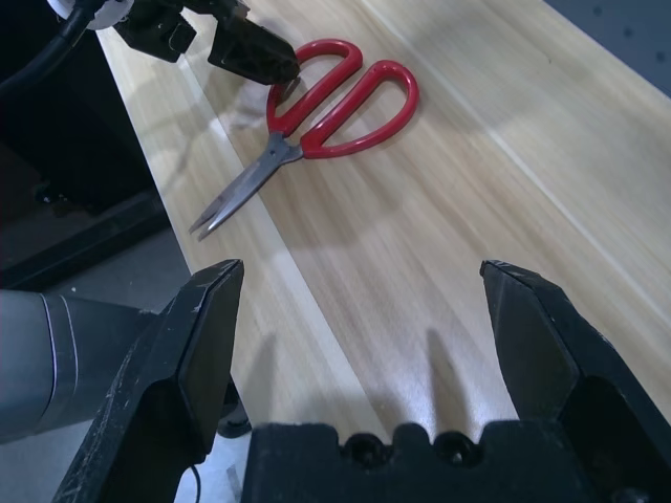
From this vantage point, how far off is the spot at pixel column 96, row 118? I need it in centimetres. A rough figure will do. 78 centimetres
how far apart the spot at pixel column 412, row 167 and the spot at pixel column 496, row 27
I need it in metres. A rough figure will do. 0.13 metres
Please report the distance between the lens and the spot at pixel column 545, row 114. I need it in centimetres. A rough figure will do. 25 centimetres
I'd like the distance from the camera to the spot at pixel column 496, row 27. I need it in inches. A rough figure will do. 11 inches
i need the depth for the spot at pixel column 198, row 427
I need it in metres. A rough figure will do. 0.09 metres
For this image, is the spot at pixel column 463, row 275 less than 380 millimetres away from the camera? yes
